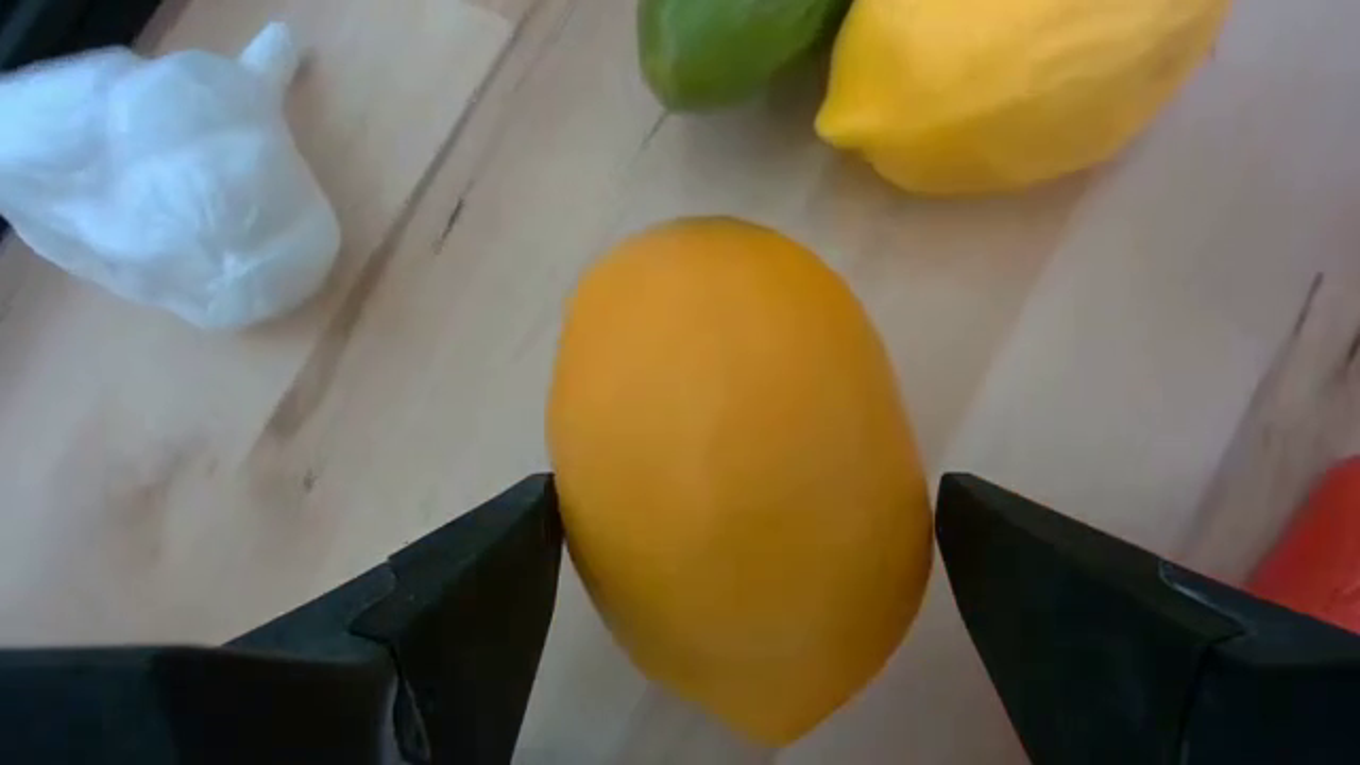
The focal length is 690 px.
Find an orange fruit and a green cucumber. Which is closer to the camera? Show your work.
Orange fruit: pixel (732, 479), depth ≈ 8.6 cm
Green cucumber: pixel (723, 43), depth ≈ 11.7 cm
Compare the depths: 8.6 < 11.7
Closer to the camera: orange fruit
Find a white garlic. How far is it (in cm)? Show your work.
Position in the image: (158, 173)
Opposite edges: (145, 59), (185, 319)
Size in the image = √((185 - 145)² + (319 - 59)²) = 263 px
Actual size ≈ 4.9 cm
Distance from the camera = focal length · actual size / size in the image = 690 · 4.9 / 263 = 12.9 cm
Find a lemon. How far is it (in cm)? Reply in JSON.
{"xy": [999, 86], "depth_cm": 10.4}
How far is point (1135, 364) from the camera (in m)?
0.130
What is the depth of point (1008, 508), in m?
0.089
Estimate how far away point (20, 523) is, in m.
0.163
